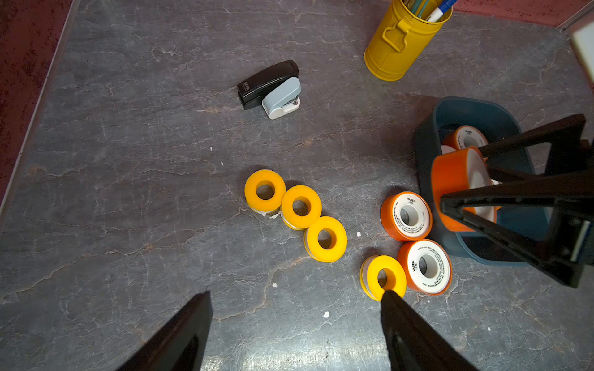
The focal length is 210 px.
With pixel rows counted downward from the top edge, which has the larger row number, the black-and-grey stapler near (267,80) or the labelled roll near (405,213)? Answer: the labelled roll
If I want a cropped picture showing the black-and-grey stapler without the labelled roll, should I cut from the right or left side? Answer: right
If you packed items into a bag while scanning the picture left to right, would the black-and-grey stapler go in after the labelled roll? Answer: no
